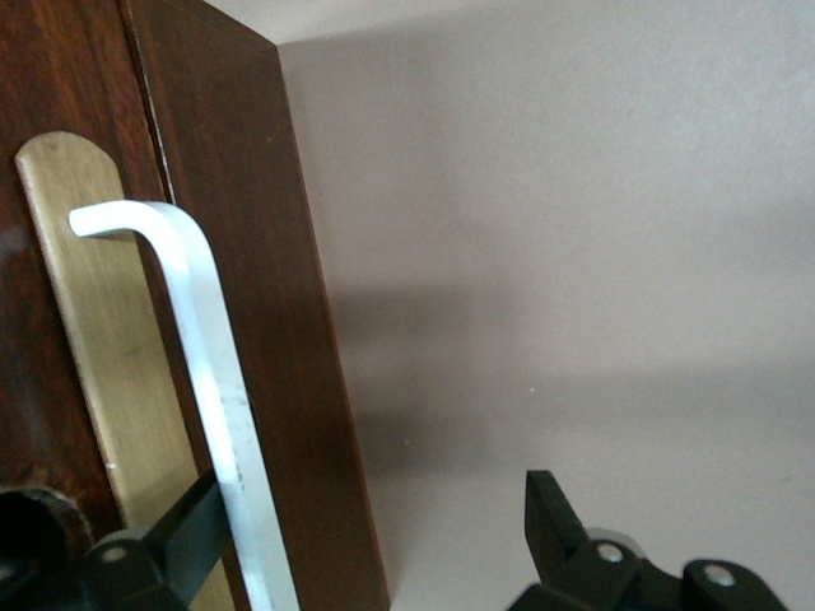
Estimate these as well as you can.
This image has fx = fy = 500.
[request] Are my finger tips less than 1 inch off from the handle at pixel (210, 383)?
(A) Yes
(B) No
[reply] (B) No
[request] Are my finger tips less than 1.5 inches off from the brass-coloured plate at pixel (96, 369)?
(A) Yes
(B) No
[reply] (B) No
